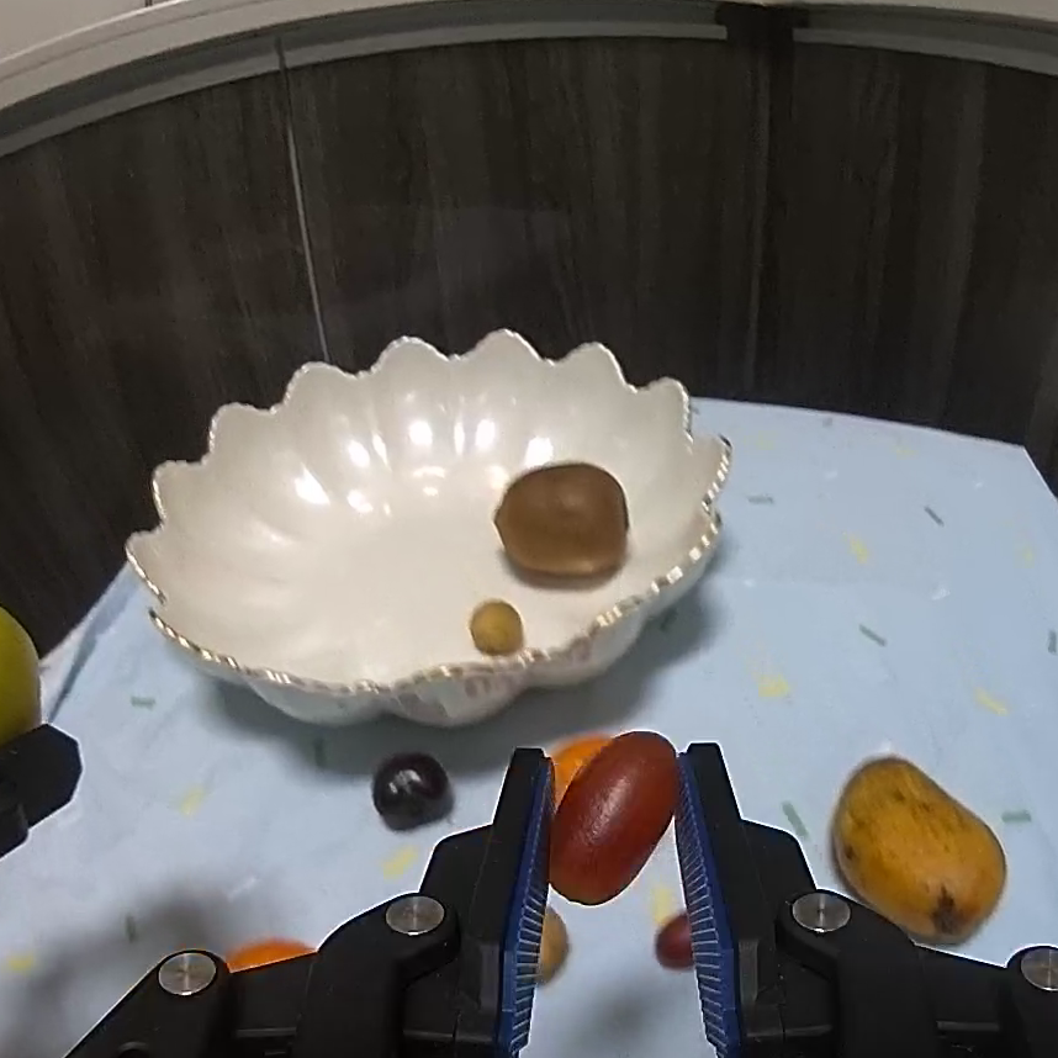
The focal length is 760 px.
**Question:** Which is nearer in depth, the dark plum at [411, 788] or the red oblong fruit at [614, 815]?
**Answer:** red oblong fruit

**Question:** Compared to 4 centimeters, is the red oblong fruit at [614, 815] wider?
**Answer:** No.

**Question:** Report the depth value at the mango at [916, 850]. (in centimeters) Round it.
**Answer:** 22

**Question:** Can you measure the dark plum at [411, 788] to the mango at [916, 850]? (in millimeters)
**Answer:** 175

